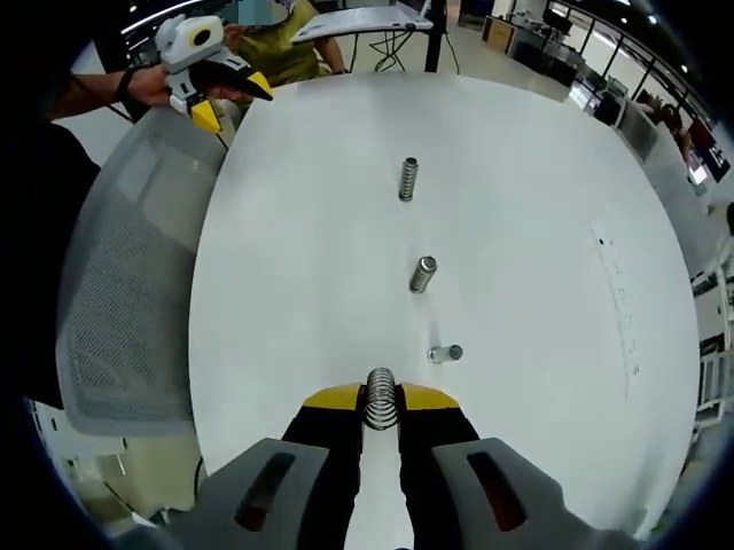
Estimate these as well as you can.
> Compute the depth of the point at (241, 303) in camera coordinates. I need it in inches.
around 8.9 inches
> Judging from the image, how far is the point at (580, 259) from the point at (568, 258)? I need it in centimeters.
around 2.9 centimeters
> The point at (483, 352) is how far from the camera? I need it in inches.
around 8.3 inches
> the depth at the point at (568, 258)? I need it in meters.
around 0.247 meters
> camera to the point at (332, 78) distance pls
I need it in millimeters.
around 393 millimeters
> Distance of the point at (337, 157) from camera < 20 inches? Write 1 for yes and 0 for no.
1
